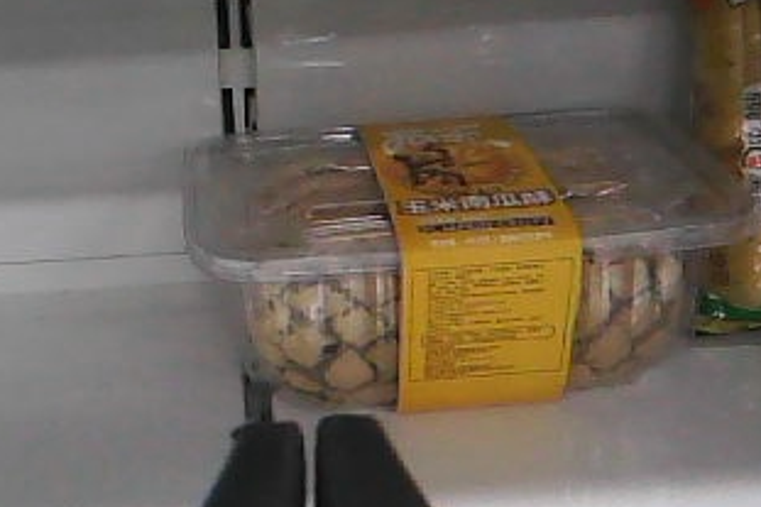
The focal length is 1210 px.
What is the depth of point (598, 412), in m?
0.519
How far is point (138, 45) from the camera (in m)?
0.603
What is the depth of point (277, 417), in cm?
53.1
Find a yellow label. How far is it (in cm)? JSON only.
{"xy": [485, 226], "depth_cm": 48.1}
